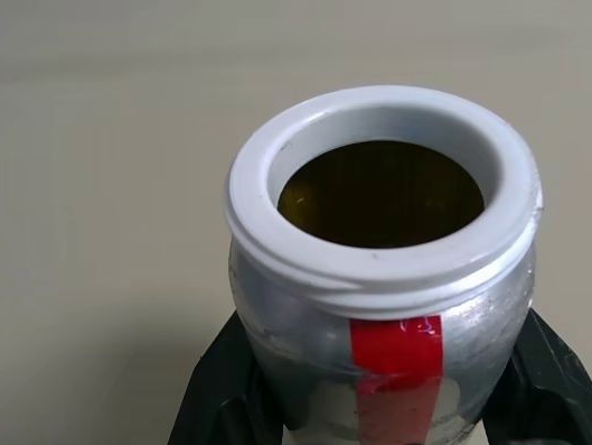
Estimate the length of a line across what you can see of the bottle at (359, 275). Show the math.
Real size: about 5.0 cm
Edge pixels: (229, 275), (533, 275)
Apparent size = 533 - 229 = 304 px
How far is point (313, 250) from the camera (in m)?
0.061
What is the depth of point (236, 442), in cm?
8.1
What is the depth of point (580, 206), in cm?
24.0
